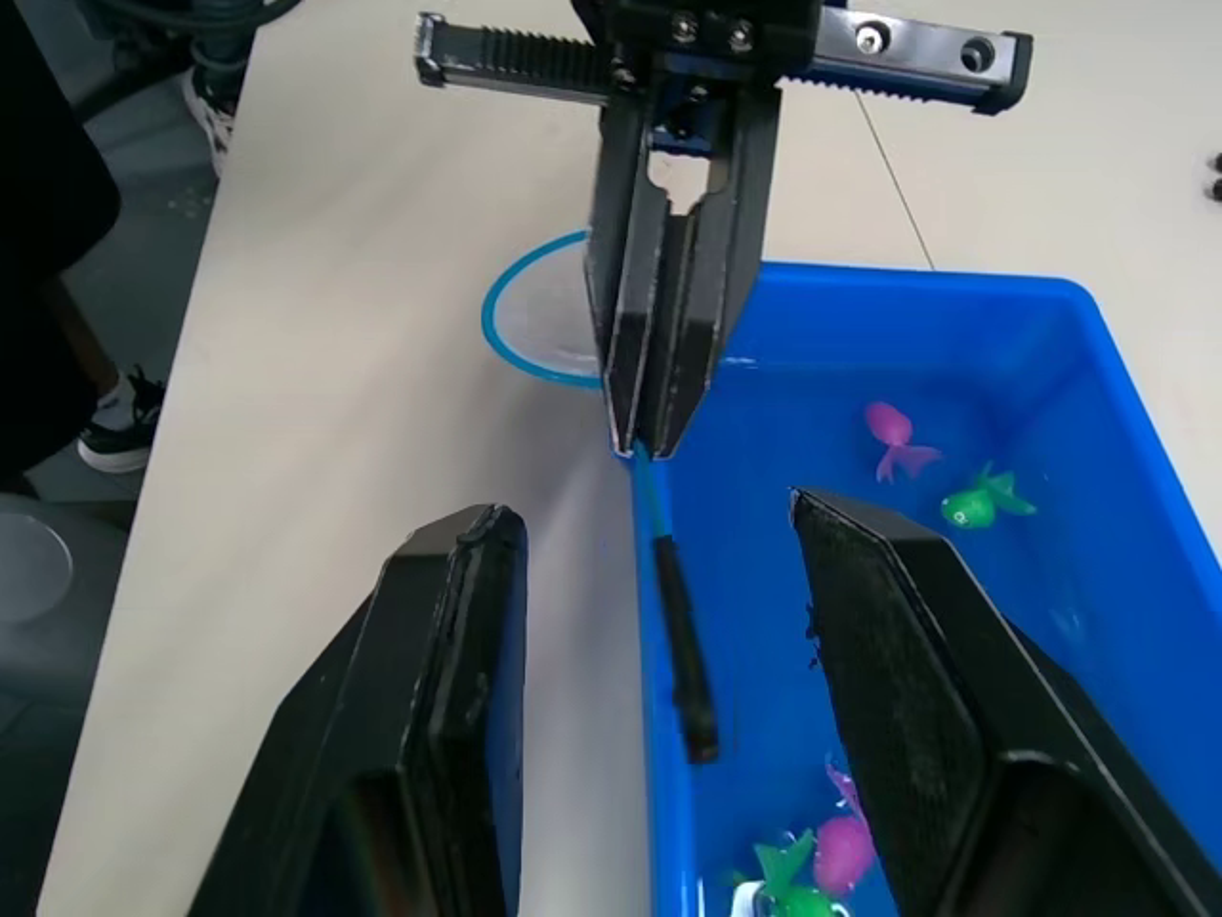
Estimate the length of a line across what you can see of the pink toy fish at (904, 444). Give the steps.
Actual span ≈ 2.9 cm
Opposite edges: (898, 411), (910, 476)
Span in the image = √((910 - 898)² + (476 - 411)²) = 66 px
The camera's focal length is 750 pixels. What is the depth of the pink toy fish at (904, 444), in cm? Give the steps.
Depth = focal length × actual span / span in the image = 750 × 2.9 / 66 = 33.0 cm
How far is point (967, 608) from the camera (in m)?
0.067
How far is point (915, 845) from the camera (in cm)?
6.7
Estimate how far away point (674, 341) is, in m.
0.143
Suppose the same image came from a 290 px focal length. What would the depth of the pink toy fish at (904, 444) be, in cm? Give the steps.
Depth = focal length × actual span / span in the image = 290 × 2.9 / 66 = 12.7 cm
